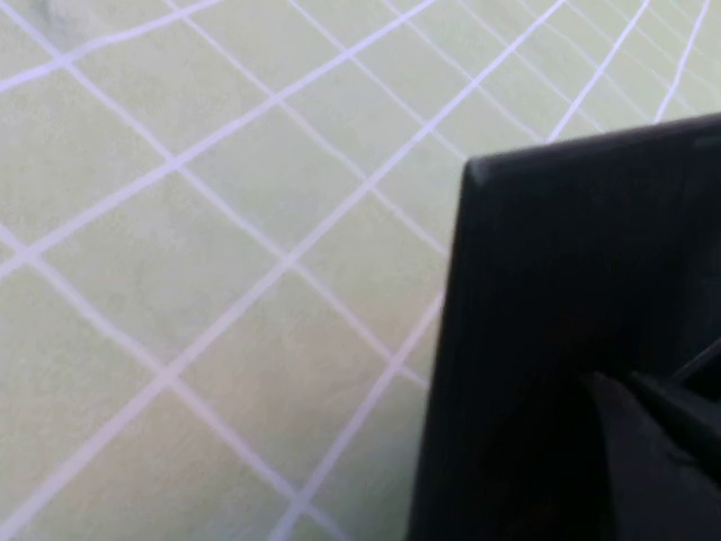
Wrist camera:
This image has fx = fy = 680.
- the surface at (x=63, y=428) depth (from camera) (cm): 13.1
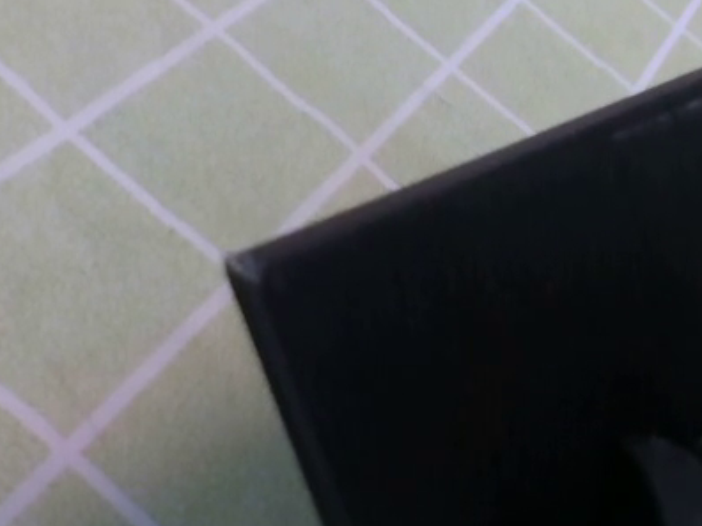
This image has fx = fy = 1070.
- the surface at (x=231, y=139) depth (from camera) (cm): 20.1
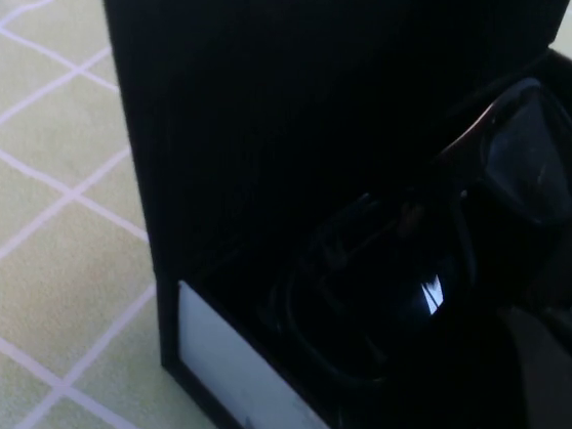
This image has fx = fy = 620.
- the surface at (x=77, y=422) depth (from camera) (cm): 14.4
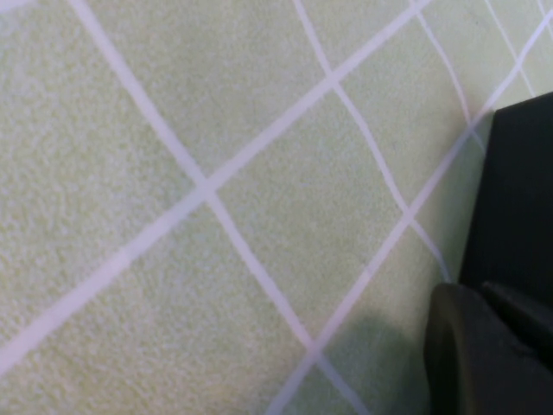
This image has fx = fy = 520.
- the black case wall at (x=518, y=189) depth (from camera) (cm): 14.2
